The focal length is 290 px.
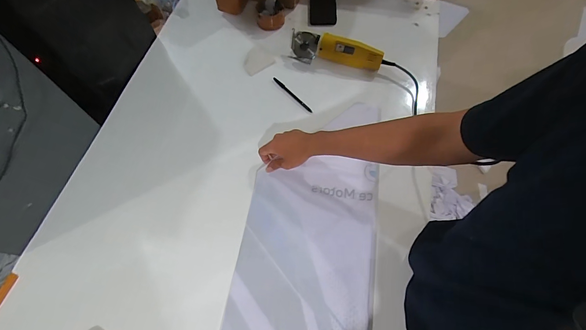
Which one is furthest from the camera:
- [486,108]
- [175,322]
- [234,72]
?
[234,72]

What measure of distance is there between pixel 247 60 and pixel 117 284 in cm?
60.9

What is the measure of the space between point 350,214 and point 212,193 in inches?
12.17

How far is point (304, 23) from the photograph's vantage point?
2.916ft

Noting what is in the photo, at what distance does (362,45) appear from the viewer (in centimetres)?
76.1

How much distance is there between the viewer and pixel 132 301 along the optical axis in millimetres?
558

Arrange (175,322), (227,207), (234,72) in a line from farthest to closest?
(234,72), (227,207), (175,322)

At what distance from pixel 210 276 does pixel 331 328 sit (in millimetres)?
254

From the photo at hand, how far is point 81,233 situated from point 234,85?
0.485 meters

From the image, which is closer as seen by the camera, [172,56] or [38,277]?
[38,277]

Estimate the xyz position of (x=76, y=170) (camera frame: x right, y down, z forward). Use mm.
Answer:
(-510, 13, 692)

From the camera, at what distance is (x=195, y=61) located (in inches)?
32.59

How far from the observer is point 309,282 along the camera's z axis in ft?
1.814

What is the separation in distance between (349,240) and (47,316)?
0.592m

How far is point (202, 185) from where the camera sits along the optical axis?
0.670 meters

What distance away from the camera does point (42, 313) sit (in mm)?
559

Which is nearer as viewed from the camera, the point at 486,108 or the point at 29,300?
the point at 486,108

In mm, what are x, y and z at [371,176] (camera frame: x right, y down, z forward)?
(171, 24, 638)

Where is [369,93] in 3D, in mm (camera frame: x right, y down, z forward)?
(192, -180, 740)

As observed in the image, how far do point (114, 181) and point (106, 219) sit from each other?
0.087 m

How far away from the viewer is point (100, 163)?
69.3 centimetres

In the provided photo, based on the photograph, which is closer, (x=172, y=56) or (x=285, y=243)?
(x=285, y=243)

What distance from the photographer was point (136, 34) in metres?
0.782
